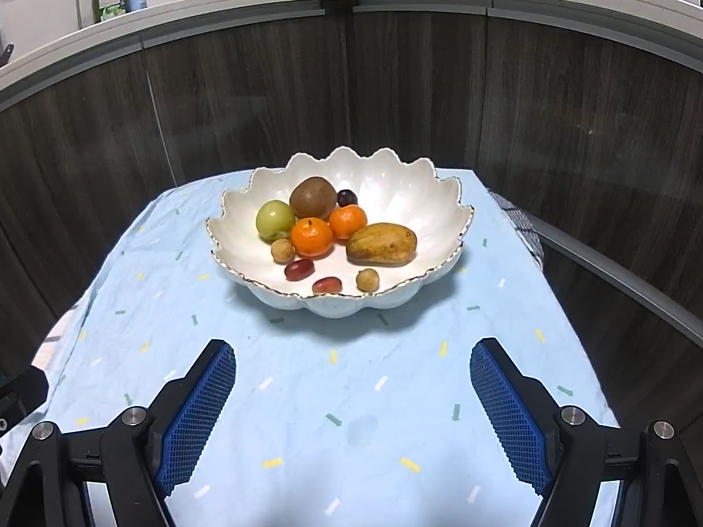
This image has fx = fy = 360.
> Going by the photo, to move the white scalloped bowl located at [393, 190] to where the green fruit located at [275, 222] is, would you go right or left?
Left
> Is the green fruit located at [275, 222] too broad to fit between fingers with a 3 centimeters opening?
Yes
